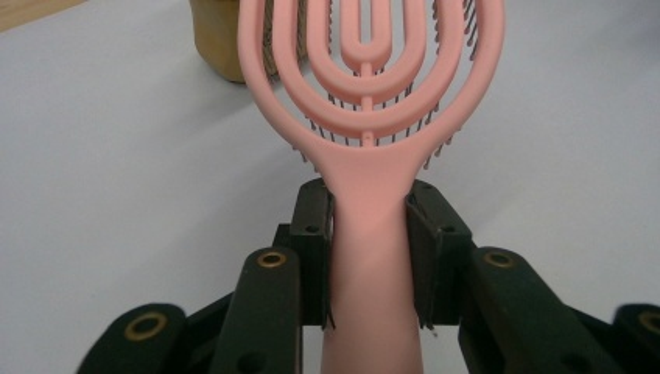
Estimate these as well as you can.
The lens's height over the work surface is 16.8 cm.
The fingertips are 6.5 cm off the work surface.
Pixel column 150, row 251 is 0.0 cm above the work surface.
